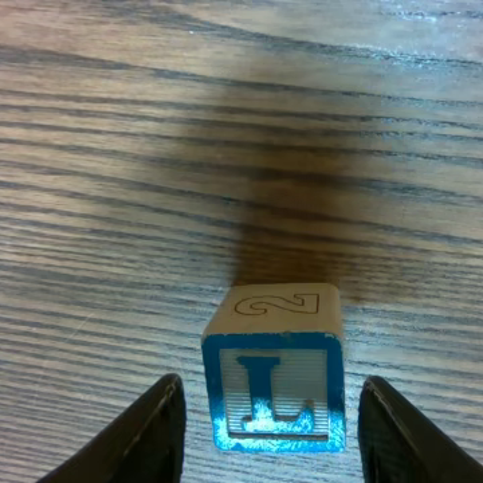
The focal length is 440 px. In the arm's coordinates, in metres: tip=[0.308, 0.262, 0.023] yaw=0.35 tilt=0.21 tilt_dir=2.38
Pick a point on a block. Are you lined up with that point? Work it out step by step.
Block: pixel (271, 337)
Going straight down, the gripper lands at: (269, 399)
Gap right in the image ≈ 0.000 m
Gap up in the image ≈ 0.016 m
Image right, in the arm's axes = (cos(yaw), sin(yaw)) = (cos(0.35), sin(0.35)) = (0.939, 0.343)
Image up, in the arm's axes = (-sin(yaw), cos(yaw)) = (-0.343, 0.939)
Move = gap right * image right + gap up * image up = 0.000 * (0.939, 0.343) + 0.016 * (-0.343, 0.939) = (-0.005, 0.015) m
New position = tip + move = (0.308, 0.262) + (-0.005, 0.015) = (0.303, 0.277) m
Length of the move = sqrt((-0.005)^2 + 0.015^2) = 0.016 m
Lined up (within 0.02 m)? 0.016 < 0.02, so yes
